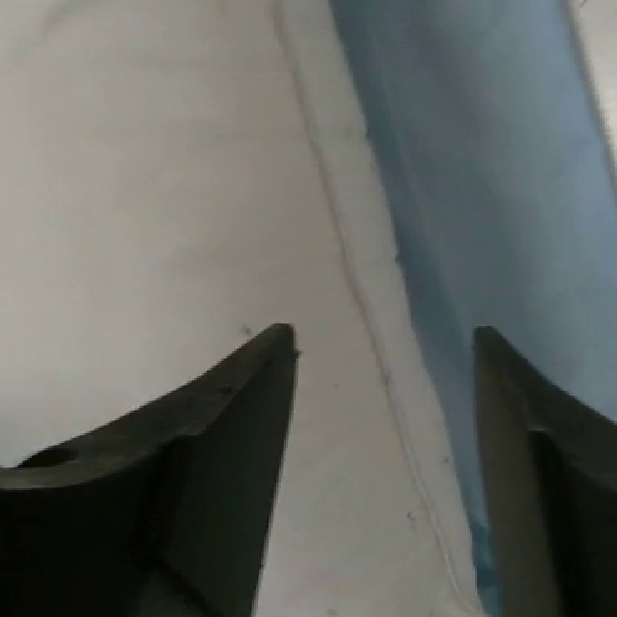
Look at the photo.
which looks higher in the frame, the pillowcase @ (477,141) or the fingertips the pillowcase @ (477,141)
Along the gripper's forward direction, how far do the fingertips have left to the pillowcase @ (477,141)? 146 mm
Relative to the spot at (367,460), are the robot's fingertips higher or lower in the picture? higher
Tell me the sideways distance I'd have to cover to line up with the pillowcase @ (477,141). 36 mm to the right
